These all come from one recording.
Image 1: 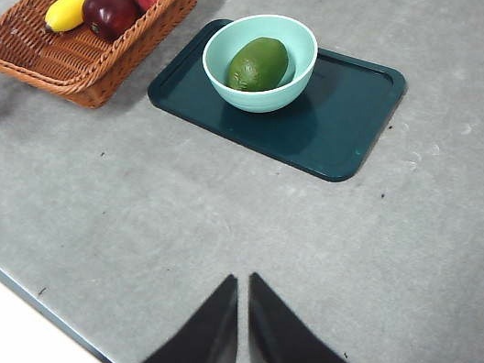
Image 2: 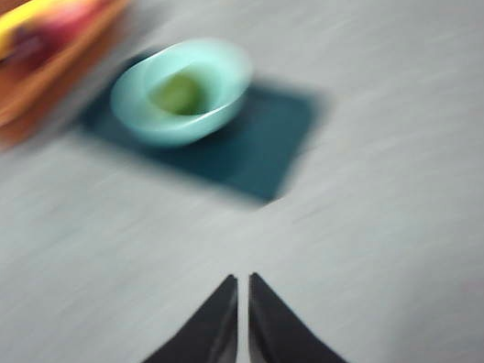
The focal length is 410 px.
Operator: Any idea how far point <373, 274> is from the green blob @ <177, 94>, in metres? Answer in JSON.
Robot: {"value_m": 0.260}
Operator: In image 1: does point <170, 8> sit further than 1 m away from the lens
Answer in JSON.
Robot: {"value": false}
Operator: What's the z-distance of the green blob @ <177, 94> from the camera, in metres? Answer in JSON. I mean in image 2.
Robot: {"value_m": 0.430}
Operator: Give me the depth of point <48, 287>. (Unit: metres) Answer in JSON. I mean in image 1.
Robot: {"value_m": 0.381}
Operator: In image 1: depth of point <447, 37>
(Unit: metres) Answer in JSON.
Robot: {"value_m": 0.495}
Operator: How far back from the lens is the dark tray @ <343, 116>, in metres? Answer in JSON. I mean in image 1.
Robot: {"value_m": 0.446}
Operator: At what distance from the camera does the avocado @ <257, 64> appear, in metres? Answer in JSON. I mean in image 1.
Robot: {"value_m": 0.425}
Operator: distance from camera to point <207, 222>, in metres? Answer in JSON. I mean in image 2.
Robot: {"value_m": 0.406}
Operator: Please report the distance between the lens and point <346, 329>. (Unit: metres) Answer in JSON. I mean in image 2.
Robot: {"value_m": 0.339}
